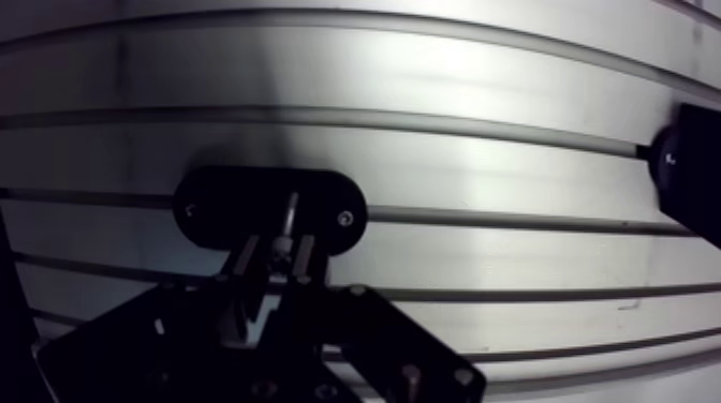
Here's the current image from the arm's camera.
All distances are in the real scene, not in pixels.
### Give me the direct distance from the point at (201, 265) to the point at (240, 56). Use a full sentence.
Measured point to point, the point at (201, 265) and the point at (240, 56) are 12.1 centimeters apart.

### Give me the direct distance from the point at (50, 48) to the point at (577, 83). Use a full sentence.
Measured point to point, the point at (50, 48) and the point at (577, 83) are 30.4 centimeters apart.

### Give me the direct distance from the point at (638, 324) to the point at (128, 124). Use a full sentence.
Measured point to point, the point at (638, 324) and the point at (128, 124) are 37.3 centimeters apart.

